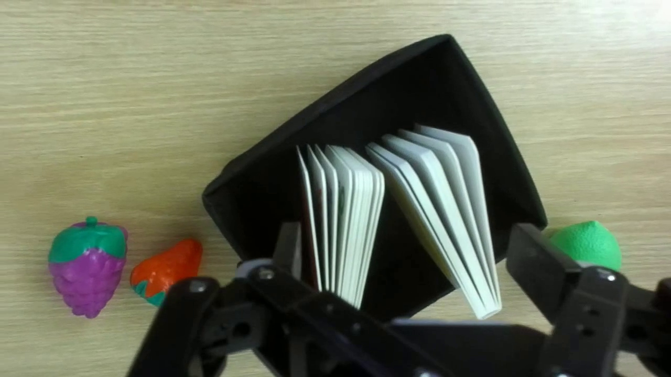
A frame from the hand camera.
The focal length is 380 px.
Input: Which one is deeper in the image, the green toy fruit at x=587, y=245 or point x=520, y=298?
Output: point x=520, y=298
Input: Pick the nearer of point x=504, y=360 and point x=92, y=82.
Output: point x=504, y=360
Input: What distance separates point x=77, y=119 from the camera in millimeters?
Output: about 262mm
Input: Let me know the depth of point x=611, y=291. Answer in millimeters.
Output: about 105mm
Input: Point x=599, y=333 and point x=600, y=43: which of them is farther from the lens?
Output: point x=600, y=43
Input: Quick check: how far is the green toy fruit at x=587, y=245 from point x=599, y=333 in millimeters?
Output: about 233mm
